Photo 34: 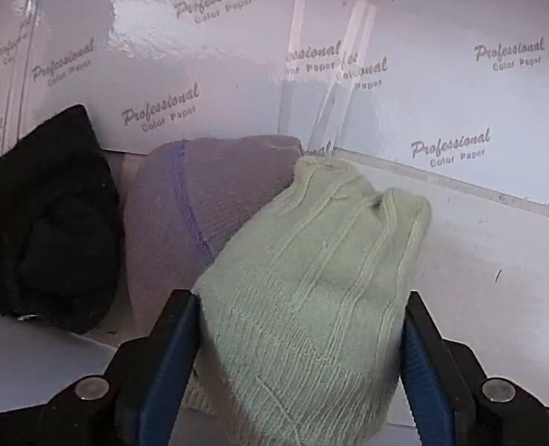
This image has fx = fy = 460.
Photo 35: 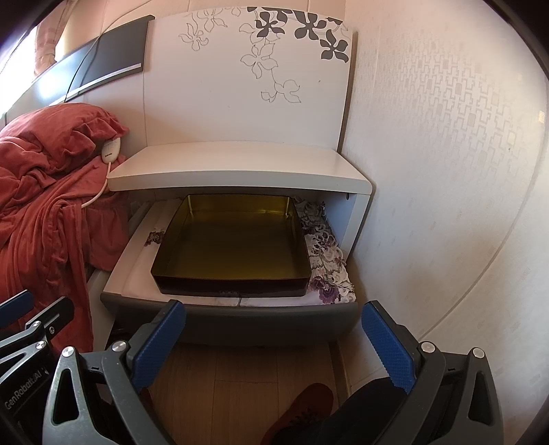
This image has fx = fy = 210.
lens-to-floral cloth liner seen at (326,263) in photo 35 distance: 467 mm
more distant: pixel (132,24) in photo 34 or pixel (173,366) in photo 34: pixel (132,24) in photo 34
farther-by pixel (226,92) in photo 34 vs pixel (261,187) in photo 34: 31 mm
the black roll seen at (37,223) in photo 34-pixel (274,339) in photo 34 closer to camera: pixel (274,339) in photo 34
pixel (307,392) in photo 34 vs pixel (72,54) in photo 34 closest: pixel (307,392) in photo 34
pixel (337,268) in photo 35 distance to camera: 458 mm
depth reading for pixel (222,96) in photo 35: 467 mm
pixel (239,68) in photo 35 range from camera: 422 mm
